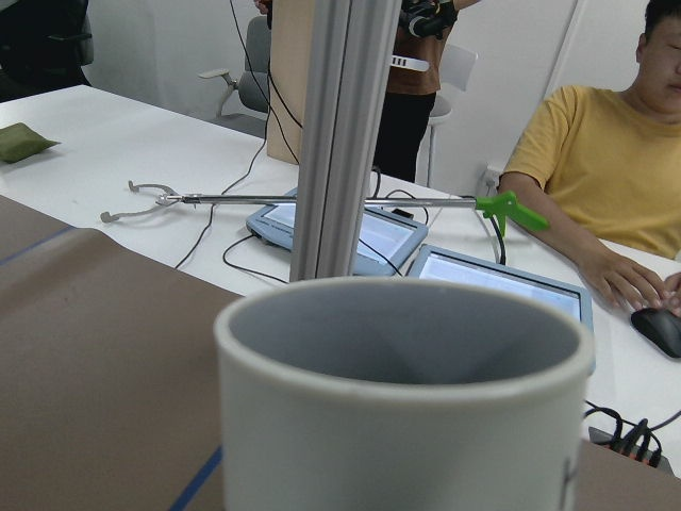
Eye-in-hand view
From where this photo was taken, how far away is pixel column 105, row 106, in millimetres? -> 1400 mm
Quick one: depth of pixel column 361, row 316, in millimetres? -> 151 mm
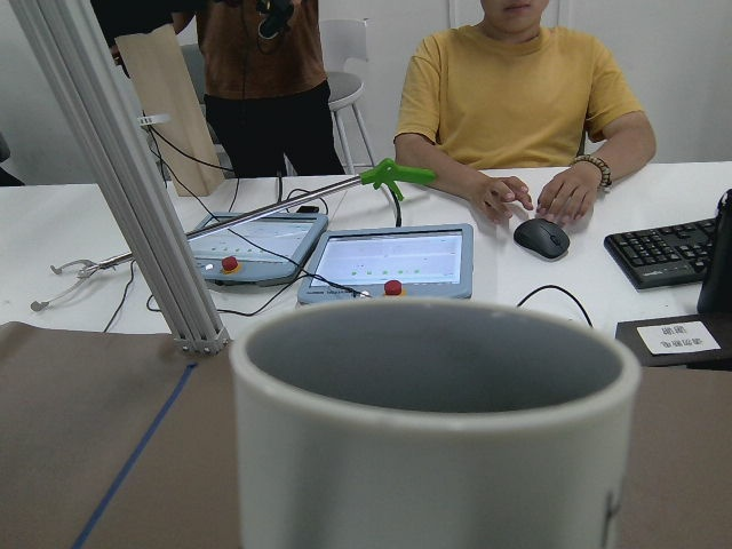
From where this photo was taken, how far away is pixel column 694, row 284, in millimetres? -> 823 mm
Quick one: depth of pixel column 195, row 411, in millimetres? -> 637 mm
